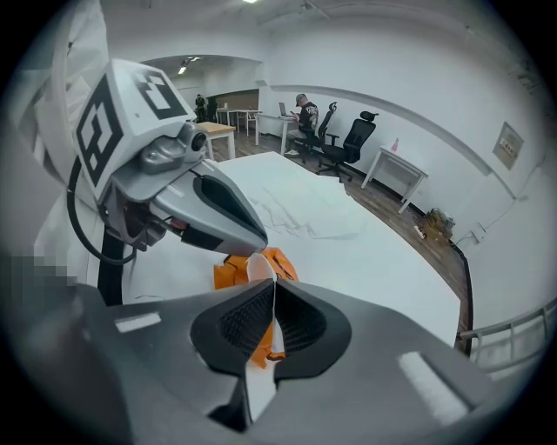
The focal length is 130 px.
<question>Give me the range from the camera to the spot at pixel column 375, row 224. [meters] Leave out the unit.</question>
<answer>0.283</answer>
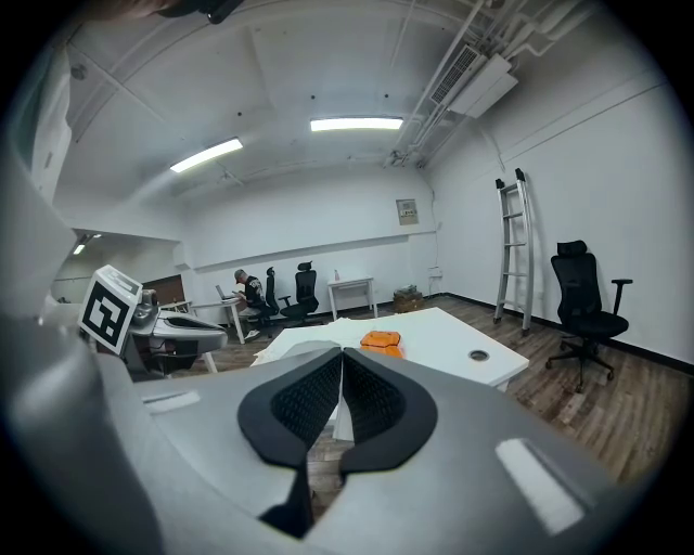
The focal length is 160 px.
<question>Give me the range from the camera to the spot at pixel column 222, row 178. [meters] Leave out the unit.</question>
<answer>1.986</answer>
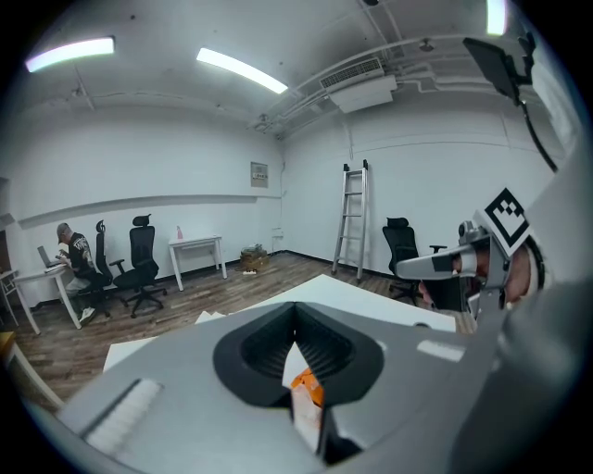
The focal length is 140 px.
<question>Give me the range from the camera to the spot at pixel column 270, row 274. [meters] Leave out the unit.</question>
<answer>2.203</answer>
